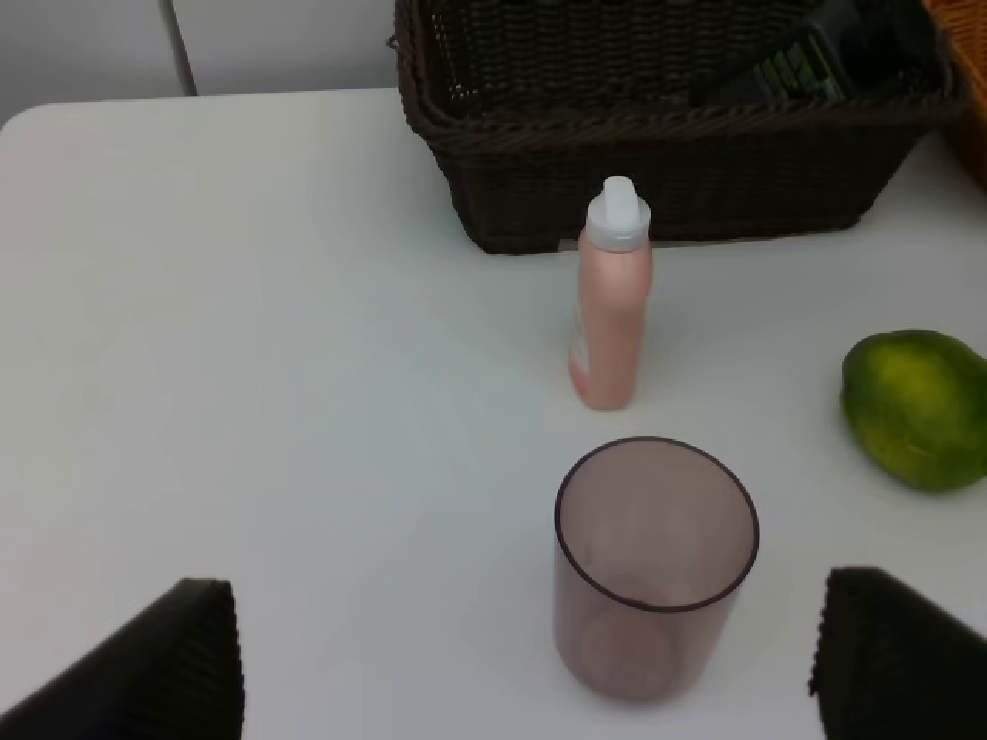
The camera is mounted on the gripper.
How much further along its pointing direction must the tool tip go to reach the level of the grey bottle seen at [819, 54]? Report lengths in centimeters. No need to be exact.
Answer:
40 centimeters.
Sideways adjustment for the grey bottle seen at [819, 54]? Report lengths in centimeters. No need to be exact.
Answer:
16 centimeters to the right.
